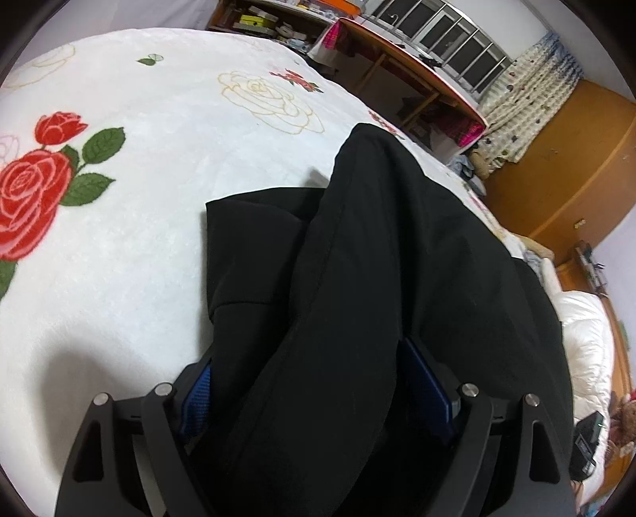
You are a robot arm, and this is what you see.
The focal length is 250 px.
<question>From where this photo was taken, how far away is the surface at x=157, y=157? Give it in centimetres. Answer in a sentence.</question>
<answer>The image puts the surface at x=157, y=157 at a depth of 12.9 centimeters.</answer>
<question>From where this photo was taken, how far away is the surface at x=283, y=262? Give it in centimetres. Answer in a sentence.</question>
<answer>The image puts the surface at x=283, y=262 at a depth of 10.7 centimeters.</answer>
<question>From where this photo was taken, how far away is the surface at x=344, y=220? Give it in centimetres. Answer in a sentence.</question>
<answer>The image puts the surface at x=344, y=220 at a depth of 10.8 centimeters.</answer>
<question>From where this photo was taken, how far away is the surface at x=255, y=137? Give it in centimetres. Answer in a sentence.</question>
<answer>The image puts the surface at x=255, y=137 at a depth of 20.8 centimeters.</answer>
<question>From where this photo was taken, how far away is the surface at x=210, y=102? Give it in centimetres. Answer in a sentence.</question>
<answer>The image puts the surface at x=210, y=102 at a depth of 19.8 centimeters.</answer>
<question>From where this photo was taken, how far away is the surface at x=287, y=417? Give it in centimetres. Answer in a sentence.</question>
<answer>The image puts the surface at x=287, y=417 at a depth of 6.3 centimeters.</answer>
